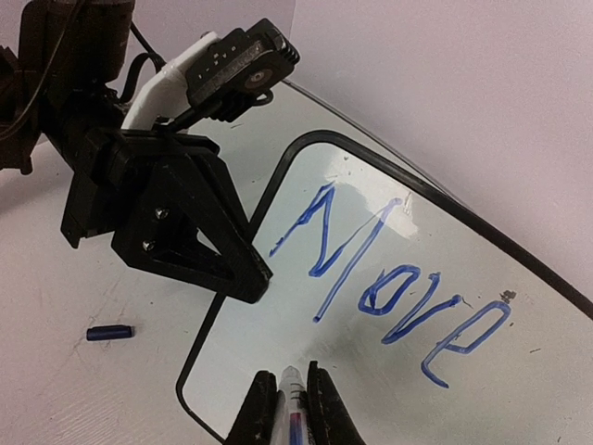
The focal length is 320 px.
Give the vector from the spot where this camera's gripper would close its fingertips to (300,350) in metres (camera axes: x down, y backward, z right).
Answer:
(0.015, -0.064, 0.003)

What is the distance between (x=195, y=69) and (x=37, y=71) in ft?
0.349

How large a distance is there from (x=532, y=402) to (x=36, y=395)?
35.4 centimetres

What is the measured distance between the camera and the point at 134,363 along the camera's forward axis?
234mm

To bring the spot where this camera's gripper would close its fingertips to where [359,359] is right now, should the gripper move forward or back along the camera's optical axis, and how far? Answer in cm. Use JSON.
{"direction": "forward", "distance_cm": 5.1}

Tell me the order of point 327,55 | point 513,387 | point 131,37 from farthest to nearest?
point 327,55 > point 131,37 > point 513,387

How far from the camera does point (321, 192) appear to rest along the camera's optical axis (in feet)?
0.481

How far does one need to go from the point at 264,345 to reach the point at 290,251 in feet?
0.184

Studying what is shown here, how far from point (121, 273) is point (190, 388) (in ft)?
0.495

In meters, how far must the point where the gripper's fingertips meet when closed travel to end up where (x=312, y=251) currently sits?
0.069

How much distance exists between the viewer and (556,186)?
347 mm

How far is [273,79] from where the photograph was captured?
0.506 feet

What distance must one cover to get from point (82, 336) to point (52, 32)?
246 mm

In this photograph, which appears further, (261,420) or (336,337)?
(336,337)

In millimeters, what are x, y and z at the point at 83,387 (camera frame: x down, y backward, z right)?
(139, -208, -175)

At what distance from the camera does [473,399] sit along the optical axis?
12.1 cm

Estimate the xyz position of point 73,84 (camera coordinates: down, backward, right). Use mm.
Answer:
(-84, -150, -130)

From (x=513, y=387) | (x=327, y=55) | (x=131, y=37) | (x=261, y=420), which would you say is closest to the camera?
(x=261, y=420)

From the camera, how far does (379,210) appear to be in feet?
0.447

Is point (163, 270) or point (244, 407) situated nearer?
point (244, 407)

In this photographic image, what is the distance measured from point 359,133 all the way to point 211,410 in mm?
490

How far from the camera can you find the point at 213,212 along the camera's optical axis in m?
0.148

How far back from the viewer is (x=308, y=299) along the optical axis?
6.06 inches

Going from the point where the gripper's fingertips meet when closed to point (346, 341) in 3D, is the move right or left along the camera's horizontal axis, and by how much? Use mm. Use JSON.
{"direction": "right", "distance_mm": 25}

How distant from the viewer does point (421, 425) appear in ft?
0.434

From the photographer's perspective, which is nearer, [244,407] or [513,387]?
[244,407]

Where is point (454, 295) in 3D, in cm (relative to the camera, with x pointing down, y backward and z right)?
(3.1, -12.4, 7.2)
